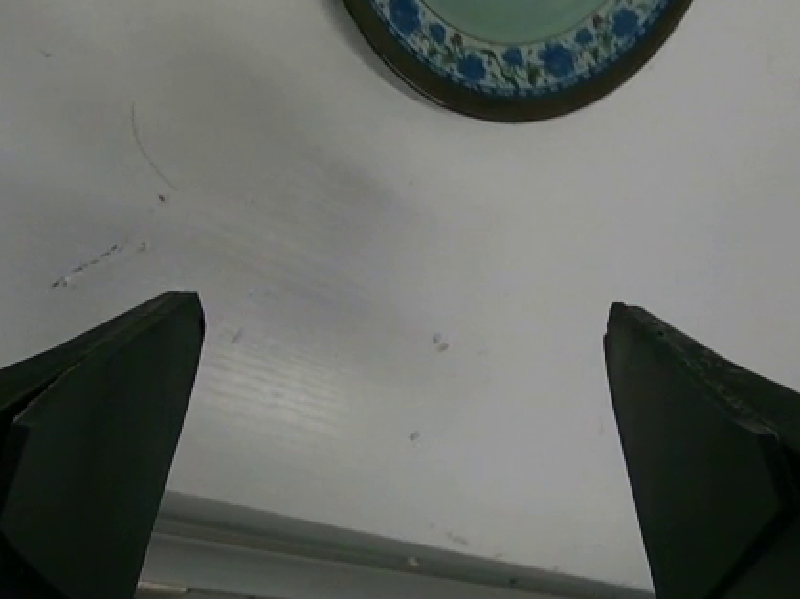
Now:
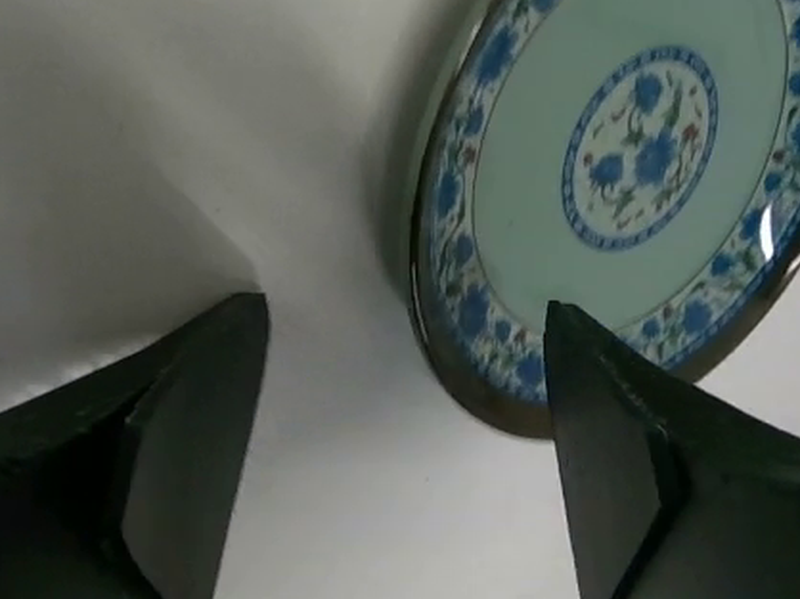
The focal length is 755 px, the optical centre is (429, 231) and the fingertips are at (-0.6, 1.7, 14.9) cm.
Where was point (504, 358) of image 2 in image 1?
[443, 55]
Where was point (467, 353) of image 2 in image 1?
[404, 42]
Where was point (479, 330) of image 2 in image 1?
[413, 28]
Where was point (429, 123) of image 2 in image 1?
out of view
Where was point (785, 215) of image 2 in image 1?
out of view
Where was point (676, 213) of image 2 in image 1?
out of view
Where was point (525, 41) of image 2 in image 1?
out of view
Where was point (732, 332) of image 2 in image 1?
[660, 31]
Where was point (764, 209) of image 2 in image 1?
out of view
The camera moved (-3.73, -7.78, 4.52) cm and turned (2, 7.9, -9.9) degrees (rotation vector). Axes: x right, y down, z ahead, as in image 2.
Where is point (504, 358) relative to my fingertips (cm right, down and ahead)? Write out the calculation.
Match in image 1: (443, 55)
Lens distortion: small
Corrected for the turn = (443, 55) rotated by (-2, -7.9, 9.9) degrees = (367, 78)
Disparity in y = 78 - 358 = -280 px
Pixels from centre = 78 - 231 = -153 px
Depth = (focal length * move down - pixels from centre * move ahead) / disparity = (755 * (-7.78) - (-153) * 4.52) / (-280) = (-5873.9 - (-691.56)) / (-280) = -5182.34 / (-280) = 18.5 cm
Right of the camera = (x - centre x) * depth / focal length = (504 - 429) * 18.5 / 755 = 1.8 cm
Down from the camera = (y - centre y) * depth / focal length = (358 - 231) * 18.5 / 755 = 3.1 cm
Offset = (right, down, depth) - fingertips = (1.8, 3.1, 18.5) - (-0.6, 1.7, 14.9) = (2.4, 1.4, 3.6) cm
Is that point where the fingertips would close? no
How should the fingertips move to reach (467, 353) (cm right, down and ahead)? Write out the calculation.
Match in image 1: (404, 42)
Lens distortion: small
Corrected for the turn = (404, 42) rotated by (-2, -7.9, 9.9) degrees = (331, 57)
Disparity in y = 57 - 353 = -296 px
Pixels from centre = 57 - 231 = -174 px
Depth = (focal length * move down - pixels from centre * move ahead) / disparity = (755 * (-7.78) - (-174) * 4.52) / (-296) = (-5873.9 - (-786.48)) / (-296) = -5087.42 / (-296) = 17.2 cm
Right of the camera = (x - centre x) * depth / focal length = (467 - 429) * 17.2 / 755 = 0.9 cm
Down from the camera = (y - centre y) * depth / focal length = (353 - 231) * 17.2 / 755 = 2.8 cm
Offset = (right, down, depth) - fingertips = (0.9, 2.8, 17.2) - (-0.6, 1.7, 14.9) = (1.5, 1.1, 2.3) cm
Is that point where the fingertips would close? no
